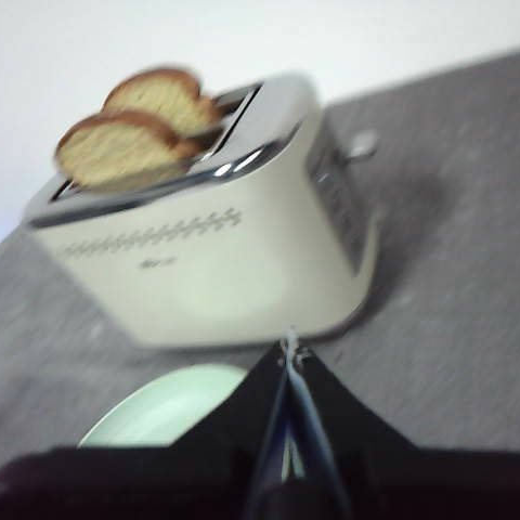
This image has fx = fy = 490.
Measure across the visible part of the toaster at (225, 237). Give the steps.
True span ≈ 24.0 cm
Opposite edges: (96, 300), (349, 177)
Span in pixels = √((349 - 96)² + (300 - 177)²) = 281 px
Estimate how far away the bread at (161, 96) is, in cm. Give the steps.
True span ≈ 8.8 cm
Opposite edges: (119, 84), (220, 113)
Span in pixels = √((220 - 119)² + (113 - 84)²) = 105 px
Depth = focal length × true span / span in pixels = 490 × 8.8 / 105 = 41.1 cm
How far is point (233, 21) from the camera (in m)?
0.718
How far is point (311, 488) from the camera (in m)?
0.081
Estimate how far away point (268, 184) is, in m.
0.306
